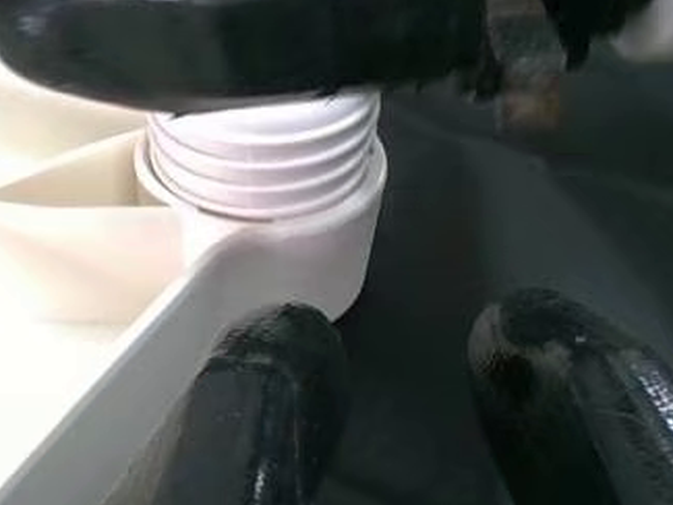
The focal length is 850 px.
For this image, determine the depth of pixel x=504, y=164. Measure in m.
About 0.232 meters.

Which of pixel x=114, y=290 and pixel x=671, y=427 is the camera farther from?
Pixel x=114, y=290.

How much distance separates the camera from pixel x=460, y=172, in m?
About 0.228 meters.

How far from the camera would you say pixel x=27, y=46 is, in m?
About 0.100 meters.

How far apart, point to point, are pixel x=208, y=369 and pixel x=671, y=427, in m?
About 0.041 meters.

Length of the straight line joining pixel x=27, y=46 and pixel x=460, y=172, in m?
About 0.146 meters.

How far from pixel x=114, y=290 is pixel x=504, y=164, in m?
About 0.116 meters.

